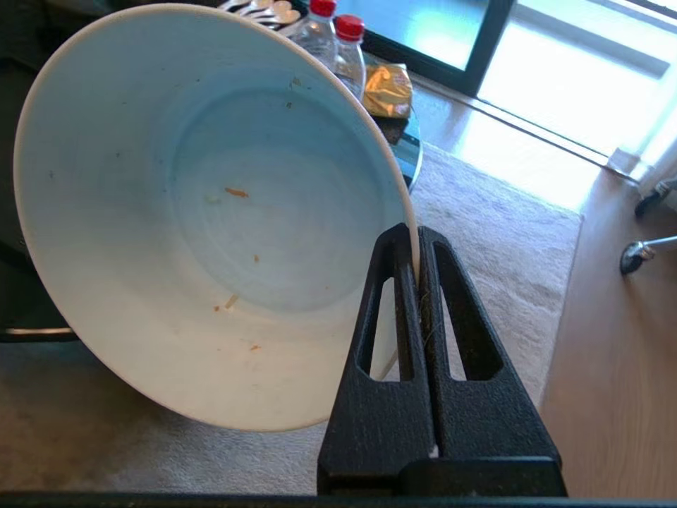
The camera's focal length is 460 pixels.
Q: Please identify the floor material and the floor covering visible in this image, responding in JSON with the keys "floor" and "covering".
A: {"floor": "brown, wood-look flooring", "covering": "light greyish rug"}
Q: What depth would a depth sensor at the camera report for the bowl seen at [205, 212], in meters? Digits only.
A: 0.18
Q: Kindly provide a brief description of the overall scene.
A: A black two-fingered gripper holds the rim of a large, pale round container with a few small orange-brown scraps inside. Behind it are clear bottles, a shiny gold-coloured packet and a pale rug on a brown floor. Bright light enters through glass panels at the top of the view.
Q: Could you work out the distance between the spot at [517, 266] and the bowl seen at [205, 212], in meters? Digits only.
A: 1.17
Q: Find the distance between the spot at [3, 442] and the camera. Answer in meters. Digits only.
A: 0.74
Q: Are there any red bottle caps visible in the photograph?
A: Yes, there are.
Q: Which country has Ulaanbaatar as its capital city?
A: Ulaanbaatar is the capital city of Mongolia.
